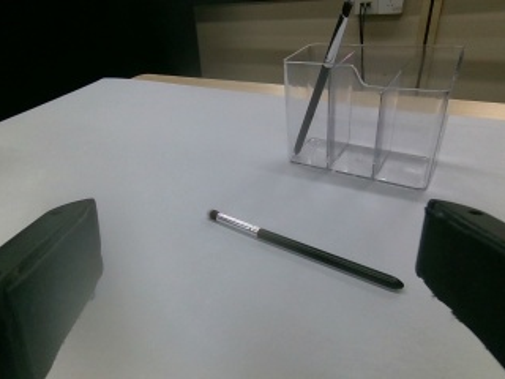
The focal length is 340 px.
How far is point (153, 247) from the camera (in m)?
0.269
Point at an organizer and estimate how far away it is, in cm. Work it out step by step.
Location: (374, 136)
Endpoints: (287, 115), (445, 117)
Span in pixels = √((445 - 287)² + (117 - 115)²) = 158 px
Real span ≈ 12.5 cm
Distance from the camera = focal length × real span / span in pixels = 340 × 12.5 / 158 = 26.9 cm
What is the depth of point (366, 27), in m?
1.358
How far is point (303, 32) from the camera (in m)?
1.499
